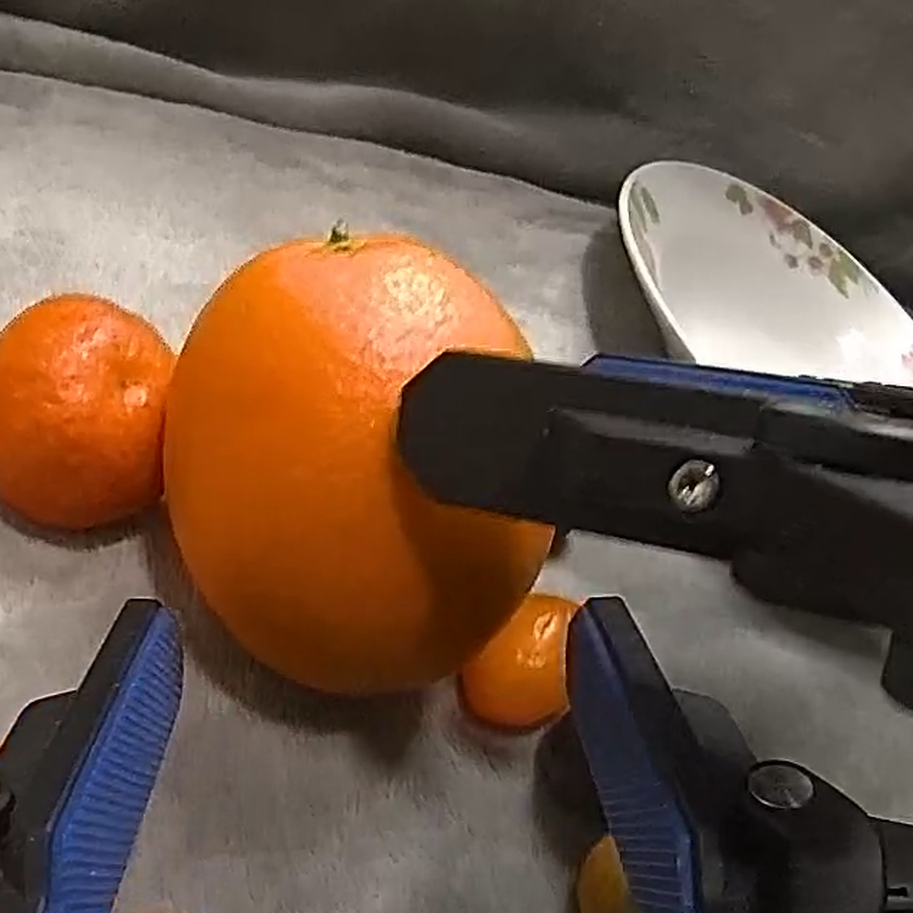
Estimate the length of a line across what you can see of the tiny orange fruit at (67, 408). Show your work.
Physical span ≈ 4.0 cm
Edge pixels: (56, 529), (78, 295)
Span in the image = √((78 - 56)² + (529 - 295)²) = 235 px
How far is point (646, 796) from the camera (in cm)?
8.1
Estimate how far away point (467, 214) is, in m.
0.273
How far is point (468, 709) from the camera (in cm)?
16.0
